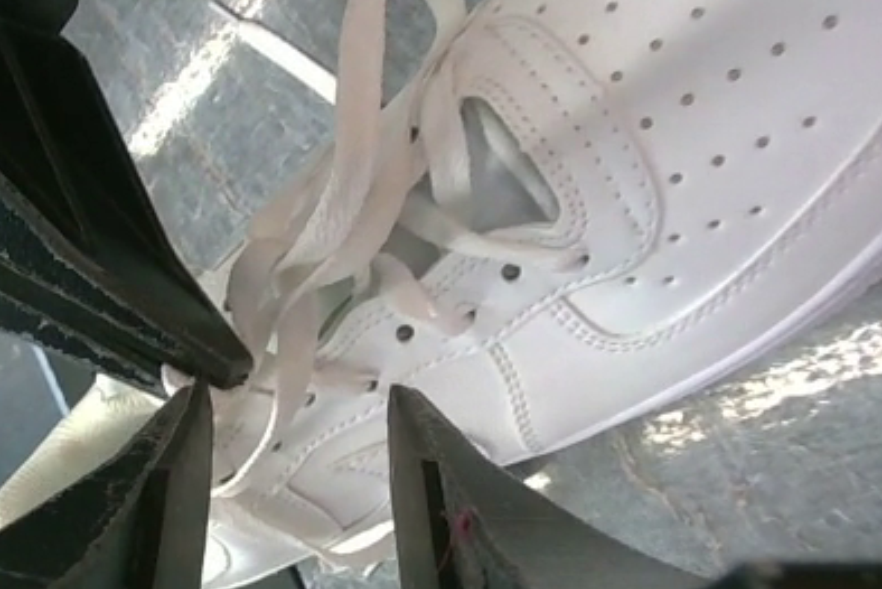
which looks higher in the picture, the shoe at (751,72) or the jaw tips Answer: the shoe at (751,72)
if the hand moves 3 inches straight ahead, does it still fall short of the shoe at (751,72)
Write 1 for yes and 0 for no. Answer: 0
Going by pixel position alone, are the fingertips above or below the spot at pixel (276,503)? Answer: above
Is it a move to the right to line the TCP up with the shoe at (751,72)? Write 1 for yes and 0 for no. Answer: 1
